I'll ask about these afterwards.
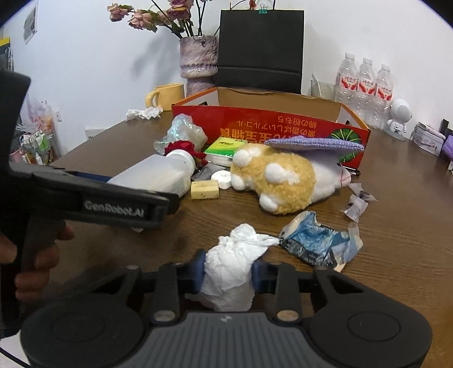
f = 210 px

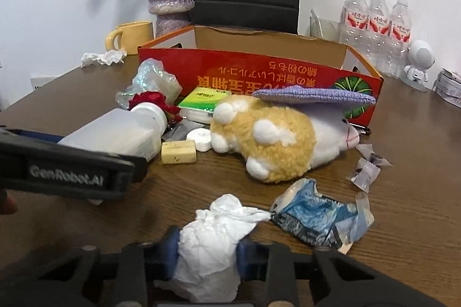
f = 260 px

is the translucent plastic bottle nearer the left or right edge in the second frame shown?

right

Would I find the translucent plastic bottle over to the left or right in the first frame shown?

right

